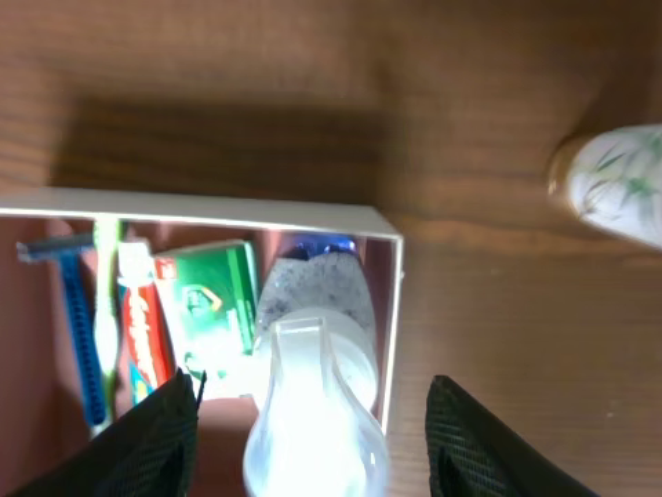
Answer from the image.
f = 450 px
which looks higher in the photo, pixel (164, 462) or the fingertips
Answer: the fingertips
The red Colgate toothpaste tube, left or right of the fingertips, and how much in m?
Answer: 0.094 left
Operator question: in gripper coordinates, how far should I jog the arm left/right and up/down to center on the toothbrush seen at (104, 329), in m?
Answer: 0.121 left, 0.081 down
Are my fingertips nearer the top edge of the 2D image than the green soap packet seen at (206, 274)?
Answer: no
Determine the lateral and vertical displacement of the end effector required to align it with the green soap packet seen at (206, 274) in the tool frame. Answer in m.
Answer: 0.056 left, 0.041 down
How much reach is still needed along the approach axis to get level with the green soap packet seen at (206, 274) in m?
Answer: 0.137
